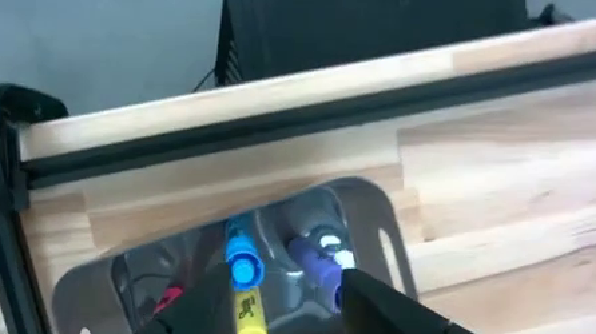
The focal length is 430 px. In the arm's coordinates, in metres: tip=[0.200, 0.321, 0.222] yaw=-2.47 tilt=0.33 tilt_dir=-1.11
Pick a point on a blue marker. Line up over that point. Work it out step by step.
Blue marker: at (245, 263)
Where the gripper would land: (248, 228)
Offset right in the picture ≈ -0.008 m
Offset up in the picture ≈ -0.008 m
Picture right, in the arm's axes = (cos(yaw), sin(yaw)) = (cos(-2.47), sin(-2.47)) = (-0.783, -0.622)
Picture up, in the arm's axes = (-sin(yaw), cos(yaw)) = (0.622, -0.783)
Move = offset right · picture right + offset up · picture up = -0.008 · (-0.783, -0.622) + (-0.008) · (0.622, -0.783) = (0.001, 0.011) m
Goal = tip + move = (0.200, 0.321) + (0.001, 0.011) = (0.201, 0.332) m
Length of the move = √(0.001² + 0.011²) = 0.011 m
Lined up before moving (within 0.02 m)? 0.011 < 0.02, so yes
